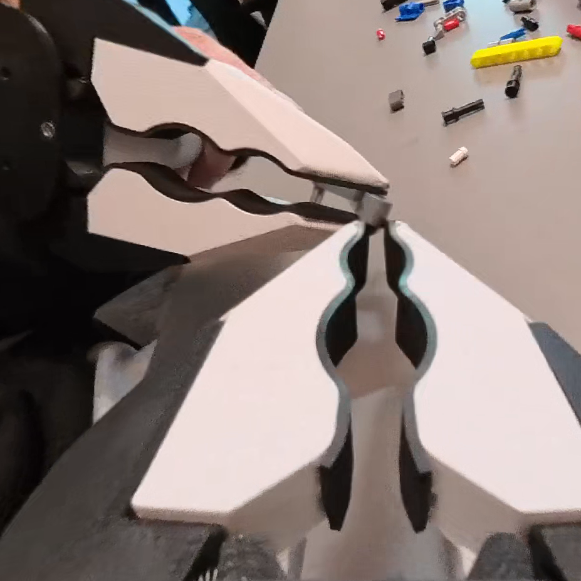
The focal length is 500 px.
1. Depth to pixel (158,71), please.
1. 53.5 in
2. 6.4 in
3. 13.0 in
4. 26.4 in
2. 6.4 in
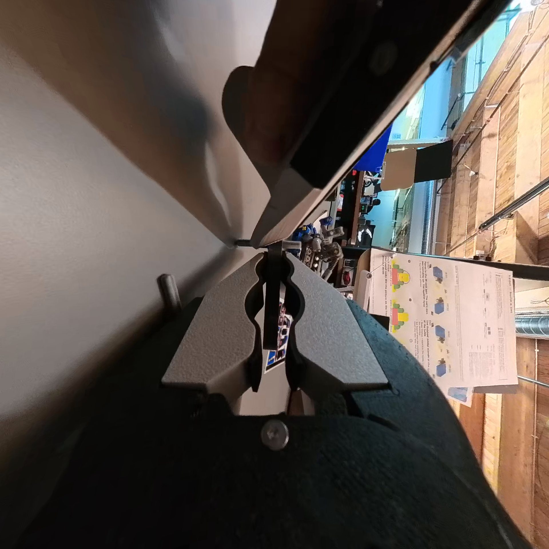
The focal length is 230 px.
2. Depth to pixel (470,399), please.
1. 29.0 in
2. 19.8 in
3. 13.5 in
2. 19.8 in
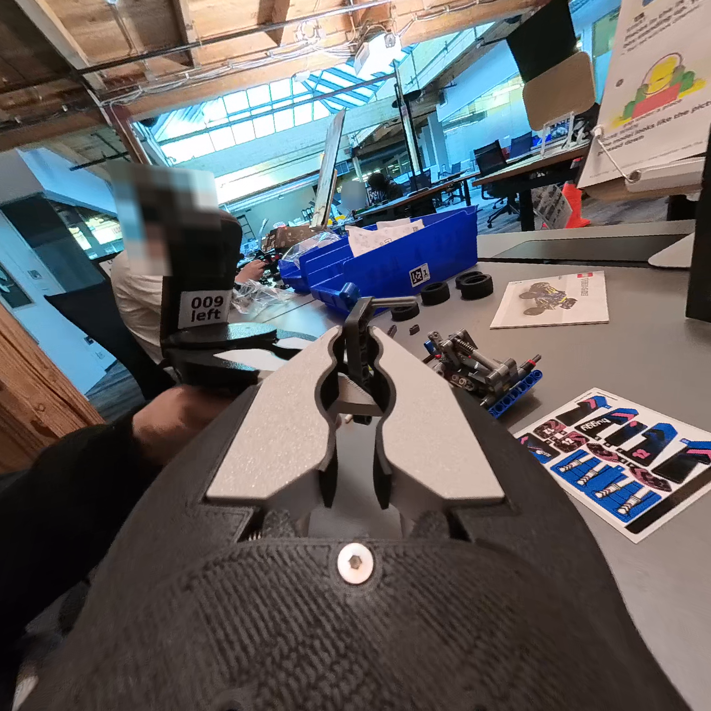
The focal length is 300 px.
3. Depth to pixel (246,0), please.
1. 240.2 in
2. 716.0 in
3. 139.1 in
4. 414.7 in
3. 139.1 in
